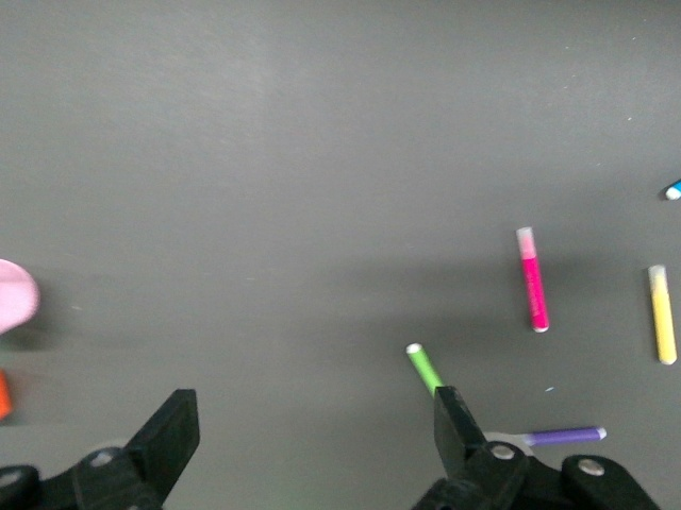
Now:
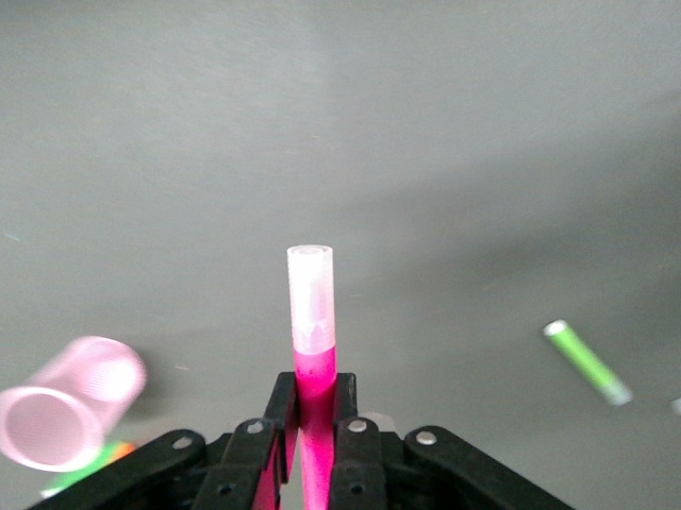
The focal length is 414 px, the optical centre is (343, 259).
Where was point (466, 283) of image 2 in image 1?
[346, 291]
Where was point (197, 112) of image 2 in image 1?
[153, 86]
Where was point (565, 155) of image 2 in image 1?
[444, 205]
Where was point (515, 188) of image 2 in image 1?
[400, 221]
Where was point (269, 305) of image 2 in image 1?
[172, 268]
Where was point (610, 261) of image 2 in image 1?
[465, 303]
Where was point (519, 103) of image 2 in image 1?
[415, 154]
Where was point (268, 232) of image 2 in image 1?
[187, 203]
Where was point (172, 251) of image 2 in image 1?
[97, 197]
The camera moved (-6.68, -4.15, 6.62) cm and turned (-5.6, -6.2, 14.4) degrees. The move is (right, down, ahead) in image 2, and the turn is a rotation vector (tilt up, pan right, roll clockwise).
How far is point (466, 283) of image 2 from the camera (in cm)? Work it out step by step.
Same point in image 1: (346, 291)
Lens distortion: small
Without the rotation = (346, 291) rotated by (5.6, 6.2, -14.4) degrees = (393, 244)
Disparity in x = 393 - 466 = -73 px
Pixels from centre = 393 - 343 = 50 px
Depth = (focal length · move right - pixels from centre · move ahead) / disparity = (414 · (-6.68) - 50 · 6.62) / (-73) = (-2765.52 - 331) / (-73) = -3096.52 / (-73) = 42.4 cm
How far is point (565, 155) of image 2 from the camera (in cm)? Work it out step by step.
Same point in image 1: (444, 205)
Lens distortion: small
Without the rotation = (444, 205) rotated by (5.6, 6.2, -14.4) degrees = (472, 130)
Disparity in x = 472 - 565 = -93 px
Pixels from centre = 472 - 343 = 129 px
Depth = (focal length · move right - pixels from centre · move ahead) / disparity = (414 · (-6.68) - 129 · 6.62) / (-93) = (-2765.52 - 853.98) / (-93) = -3619.5 / (-93) = 38.9 cm
